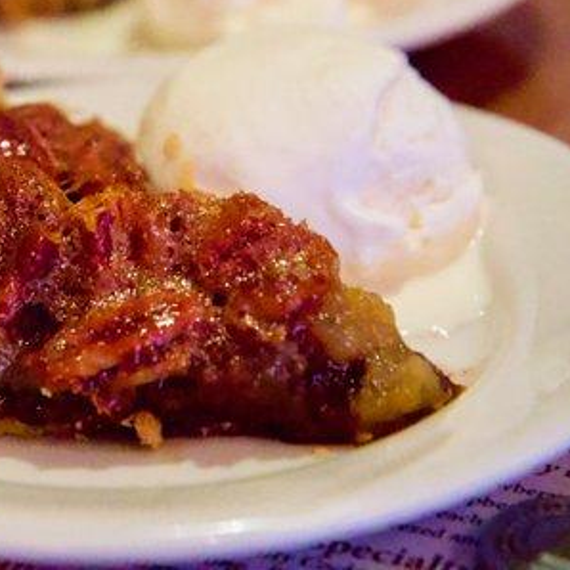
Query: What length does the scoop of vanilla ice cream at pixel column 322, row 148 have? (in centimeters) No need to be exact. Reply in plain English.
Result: The real-world length of the scoop of vanilla ice cream at pixel column 322, row 148 comes to approximately 5 cm.
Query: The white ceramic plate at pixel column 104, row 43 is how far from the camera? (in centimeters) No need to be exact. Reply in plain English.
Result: The range from the camera to the white ceramic plate at pixel column 104, row 43 is 47 cm.
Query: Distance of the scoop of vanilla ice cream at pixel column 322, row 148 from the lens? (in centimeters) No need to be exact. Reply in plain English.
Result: The scoop of vanilla ice cream at pixel column 322, row 148 sits 33 cm from the camera.
